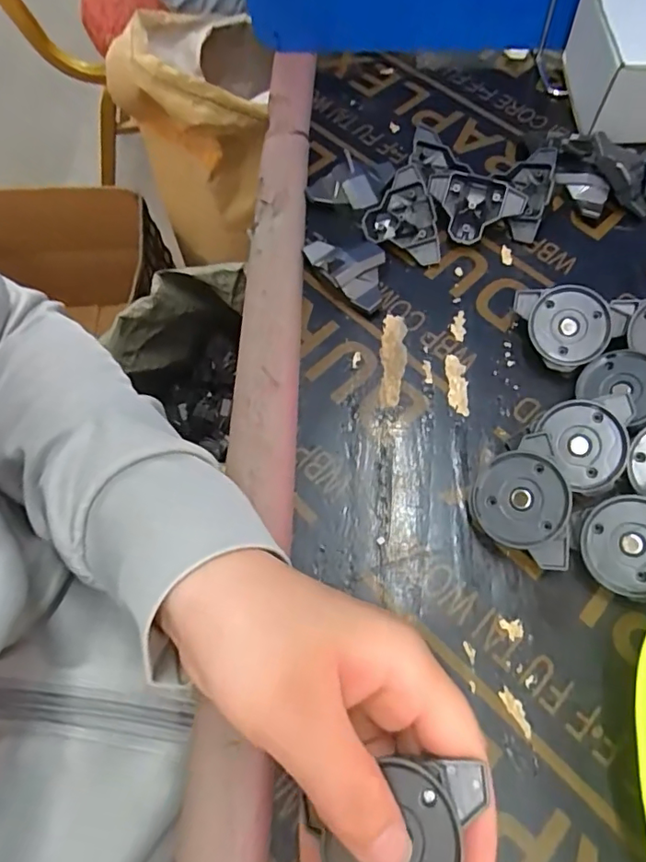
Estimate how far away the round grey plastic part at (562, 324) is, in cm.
28.9
